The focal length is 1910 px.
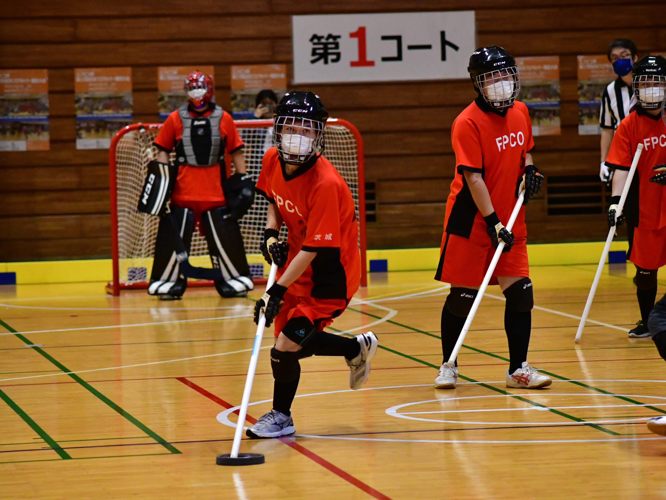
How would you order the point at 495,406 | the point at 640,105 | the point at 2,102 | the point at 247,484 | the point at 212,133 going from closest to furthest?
the point at 247,484, the point at 495,406, the point at 640,105, the point at 212,133, the point at 2,102

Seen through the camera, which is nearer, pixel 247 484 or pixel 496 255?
pixel 247 484

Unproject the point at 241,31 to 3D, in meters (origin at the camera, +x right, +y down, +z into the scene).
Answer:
(-1.03, -2.45, 21.34)

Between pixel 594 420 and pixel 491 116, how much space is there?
1.95 m

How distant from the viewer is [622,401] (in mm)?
8637

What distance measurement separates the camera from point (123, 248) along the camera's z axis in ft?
60.4

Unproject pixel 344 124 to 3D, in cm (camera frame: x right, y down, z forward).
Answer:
(11, -118, 1792)

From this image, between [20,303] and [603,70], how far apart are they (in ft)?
28.1

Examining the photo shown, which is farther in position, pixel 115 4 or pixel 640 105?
pixel 115 4

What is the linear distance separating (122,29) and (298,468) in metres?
14.7

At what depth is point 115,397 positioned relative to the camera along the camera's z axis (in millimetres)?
9309

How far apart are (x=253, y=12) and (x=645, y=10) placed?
15.2ft

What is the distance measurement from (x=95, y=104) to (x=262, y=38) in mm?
2008

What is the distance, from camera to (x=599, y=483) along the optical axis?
636 cm

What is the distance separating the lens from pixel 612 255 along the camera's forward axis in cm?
2078

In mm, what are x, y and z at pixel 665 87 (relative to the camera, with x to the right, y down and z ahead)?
(1951, -952, 11178)

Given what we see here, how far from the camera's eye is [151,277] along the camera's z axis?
16761mm

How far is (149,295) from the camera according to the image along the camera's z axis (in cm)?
1721

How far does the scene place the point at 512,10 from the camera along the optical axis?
21.9 m

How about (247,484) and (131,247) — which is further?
(131,247)

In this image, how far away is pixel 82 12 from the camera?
2088 cm

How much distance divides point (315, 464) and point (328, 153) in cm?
1285

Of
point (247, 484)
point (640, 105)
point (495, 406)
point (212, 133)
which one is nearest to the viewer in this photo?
point (247, 484)
